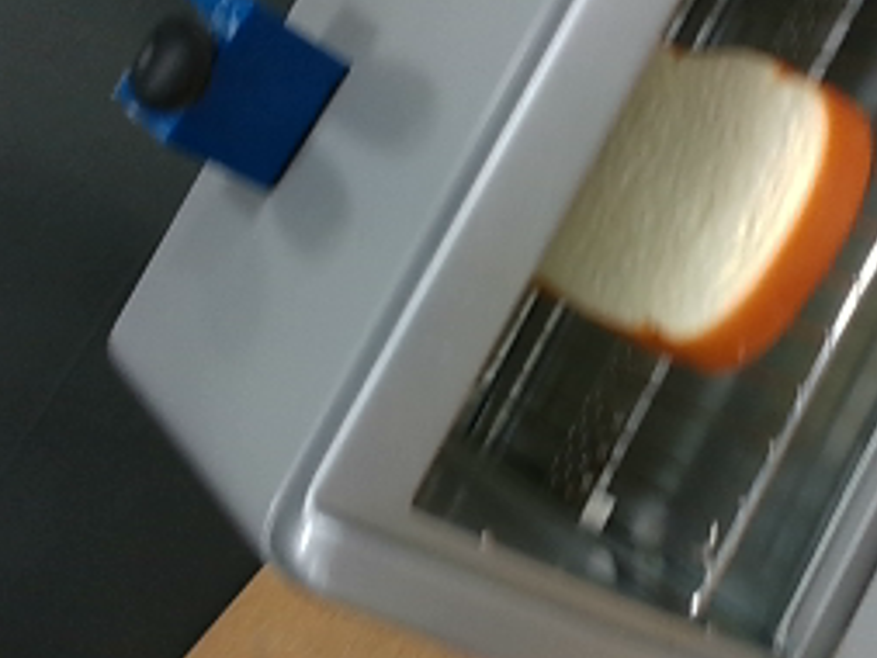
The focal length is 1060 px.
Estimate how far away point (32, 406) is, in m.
0.62
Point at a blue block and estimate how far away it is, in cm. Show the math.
Location: (272, 81)
Opposite edges: (184, 152), (276, 18)
Apparent size = sqrt((276 - 184)^2 + (152 - 18)^2) = 163 px
True size: about 4.8 cm
Distance = focal length * true size / apparent size = 1060 * 4.8 / 163 = 31.2 cm
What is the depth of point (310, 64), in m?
0.33
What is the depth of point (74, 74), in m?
0.54
